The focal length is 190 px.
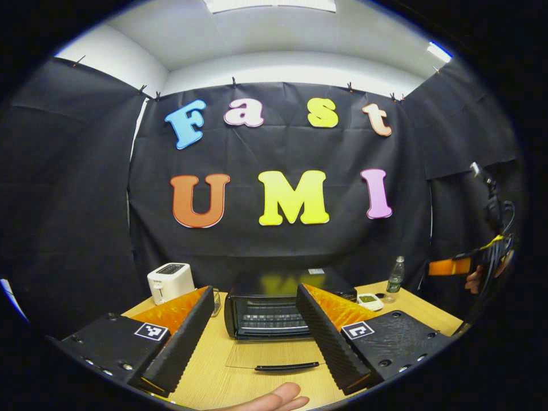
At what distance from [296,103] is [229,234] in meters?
0.90

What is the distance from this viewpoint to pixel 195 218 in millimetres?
786

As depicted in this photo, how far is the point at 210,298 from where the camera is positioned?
0.409ft

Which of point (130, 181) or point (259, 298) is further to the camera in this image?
point (130, 181)

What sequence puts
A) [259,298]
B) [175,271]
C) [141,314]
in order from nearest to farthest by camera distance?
[141,314] < [259,298] < [175,271]

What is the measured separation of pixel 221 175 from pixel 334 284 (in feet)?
2.30

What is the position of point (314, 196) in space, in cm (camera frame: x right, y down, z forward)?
(19.0, -5.0, 84.2)

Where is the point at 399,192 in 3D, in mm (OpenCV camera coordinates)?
(701, -84, 834)

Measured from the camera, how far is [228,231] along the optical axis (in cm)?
79.0

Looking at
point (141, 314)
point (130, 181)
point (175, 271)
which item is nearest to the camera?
point (141, 314)

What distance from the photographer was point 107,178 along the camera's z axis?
589 millimetres

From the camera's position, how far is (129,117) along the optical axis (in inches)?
26.25

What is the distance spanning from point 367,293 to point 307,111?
3.534ft

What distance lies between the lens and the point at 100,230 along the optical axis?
541 mm

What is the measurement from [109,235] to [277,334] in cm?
85.0

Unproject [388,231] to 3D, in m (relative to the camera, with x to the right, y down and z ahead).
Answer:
(0.603, 0.148, 0.811)

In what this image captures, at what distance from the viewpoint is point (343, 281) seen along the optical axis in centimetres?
41.9

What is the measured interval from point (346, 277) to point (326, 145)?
75.9 cm

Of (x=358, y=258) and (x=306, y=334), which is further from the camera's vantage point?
(x=358, y=258)

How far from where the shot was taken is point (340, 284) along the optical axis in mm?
400

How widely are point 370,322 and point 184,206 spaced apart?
0.86 m

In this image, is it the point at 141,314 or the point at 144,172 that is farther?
the point at 144,172

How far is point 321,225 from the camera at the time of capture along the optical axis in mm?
815
